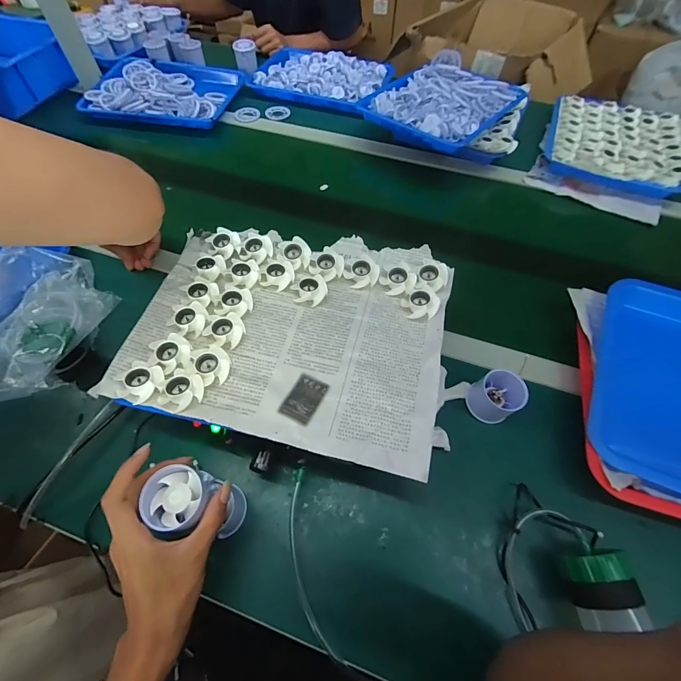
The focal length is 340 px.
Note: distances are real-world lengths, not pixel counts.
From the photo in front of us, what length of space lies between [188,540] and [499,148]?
0.800 meters

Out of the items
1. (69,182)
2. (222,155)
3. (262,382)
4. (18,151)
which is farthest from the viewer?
(222,155)

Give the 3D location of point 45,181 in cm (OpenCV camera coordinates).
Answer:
(-19.7, -10.7, 23.0)

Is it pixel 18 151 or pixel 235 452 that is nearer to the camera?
pixel 18 151

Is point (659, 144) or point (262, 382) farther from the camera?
point (659, 144)

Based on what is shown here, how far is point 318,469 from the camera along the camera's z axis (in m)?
0.402

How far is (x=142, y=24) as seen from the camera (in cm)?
95.1

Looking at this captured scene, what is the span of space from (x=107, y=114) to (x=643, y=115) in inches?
47.51

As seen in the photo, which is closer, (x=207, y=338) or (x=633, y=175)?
(x=207, y=338)

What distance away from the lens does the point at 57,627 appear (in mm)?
347

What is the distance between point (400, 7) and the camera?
76.16 inches

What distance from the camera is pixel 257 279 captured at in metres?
0.426

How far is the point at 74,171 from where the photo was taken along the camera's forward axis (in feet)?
0.800

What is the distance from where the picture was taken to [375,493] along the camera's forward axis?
0.389 meters

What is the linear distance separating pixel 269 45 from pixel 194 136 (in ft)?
1.260

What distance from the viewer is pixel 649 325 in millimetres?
513

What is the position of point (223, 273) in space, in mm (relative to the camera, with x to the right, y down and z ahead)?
(-148, -85, 435)

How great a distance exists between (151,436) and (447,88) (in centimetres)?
86.1

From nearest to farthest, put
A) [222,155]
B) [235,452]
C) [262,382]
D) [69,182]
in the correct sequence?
[69,182]
[262,382]
[235,452]
[222,155]

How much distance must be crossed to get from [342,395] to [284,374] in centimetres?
6.7

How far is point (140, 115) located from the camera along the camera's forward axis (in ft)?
2.532

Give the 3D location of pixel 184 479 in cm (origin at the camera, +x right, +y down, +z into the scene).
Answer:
(-14.2, 12.6, 31.2)

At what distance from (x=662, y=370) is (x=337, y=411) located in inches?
22.71
